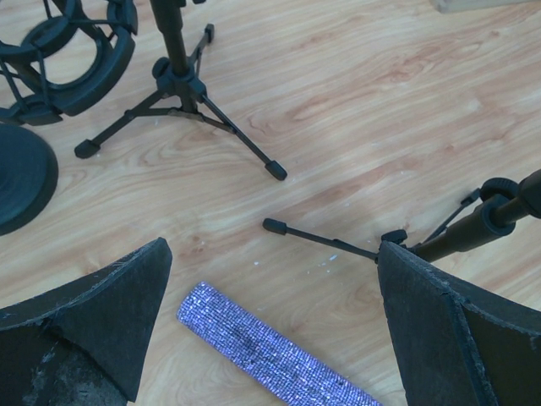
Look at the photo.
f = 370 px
Tell me whether point (x=472, y=244) is closer to the camera than point (x=172, y=277). (yes/no)
=> yes
Checking: how far is point (x=271, y=249) from my camera right now, in centimeters?
=> around 33.3 centimetres
Answer this for the image: point (x=492, y=318) closer to the camera than point (x=265, y=16)? (yes/no)
=> yes
I'd like the distance from the camera to point (x=443, y=372). Report lengths in centimeters.
=> around 9.1 centimetres
